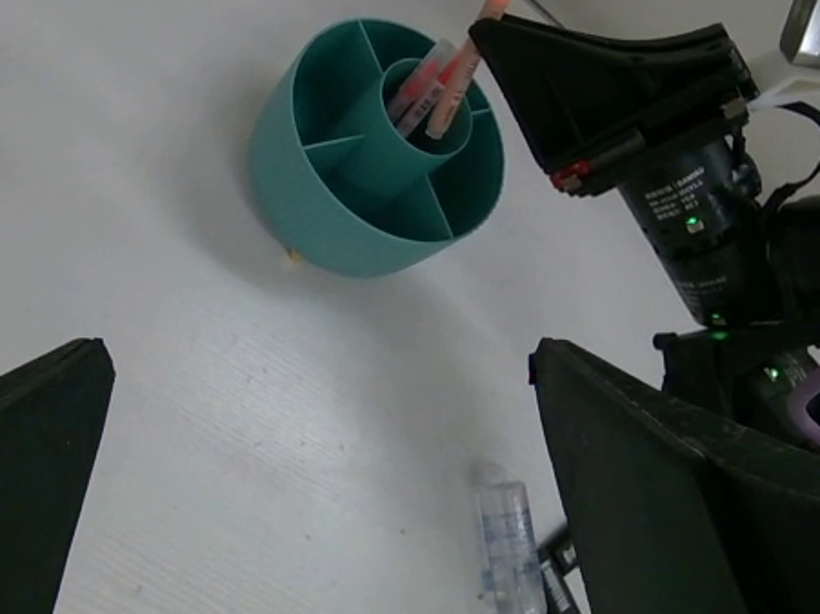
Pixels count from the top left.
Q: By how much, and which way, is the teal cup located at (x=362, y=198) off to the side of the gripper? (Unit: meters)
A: From here, 0.015 m to the right.
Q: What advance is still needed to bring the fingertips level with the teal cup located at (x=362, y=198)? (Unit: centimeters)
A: Approx. 23.7 cm.
